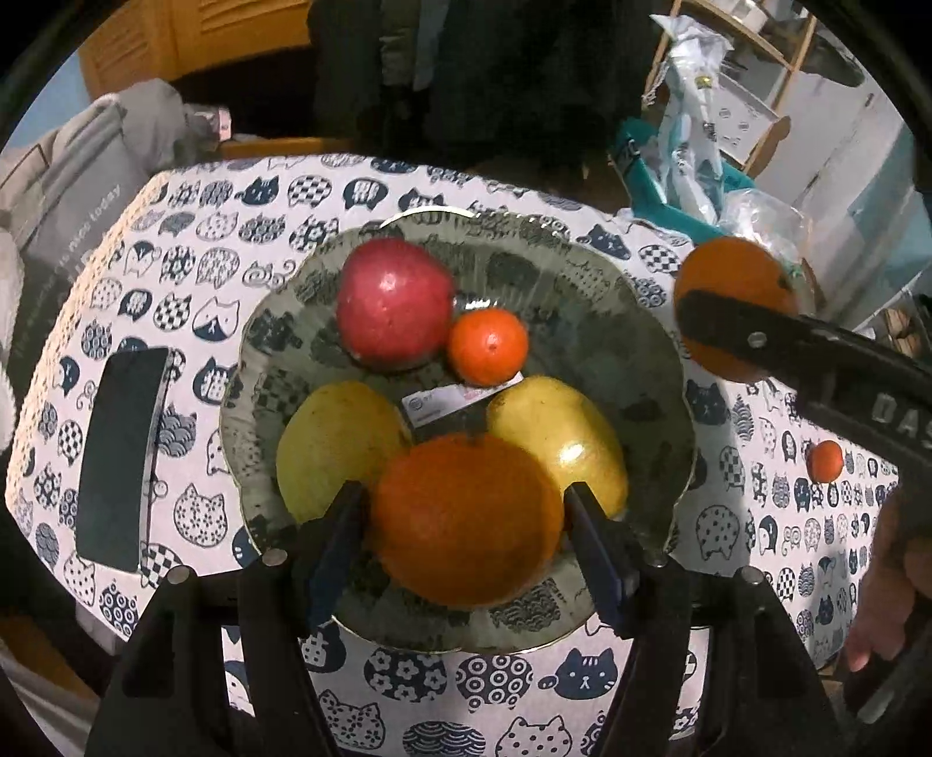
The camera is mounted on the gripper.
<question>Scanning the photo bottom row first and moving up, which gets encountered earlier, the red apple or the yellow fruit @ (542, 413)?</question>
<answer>The yellow fruit</answer>
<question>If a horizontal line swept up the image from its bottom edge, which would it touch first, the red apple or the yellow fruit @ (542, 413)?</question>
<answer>The yellow fruit</answer>
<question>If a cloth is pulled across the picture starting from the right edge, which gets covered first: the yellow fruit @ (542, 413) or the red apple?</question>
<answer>The yellow fruit</answer>
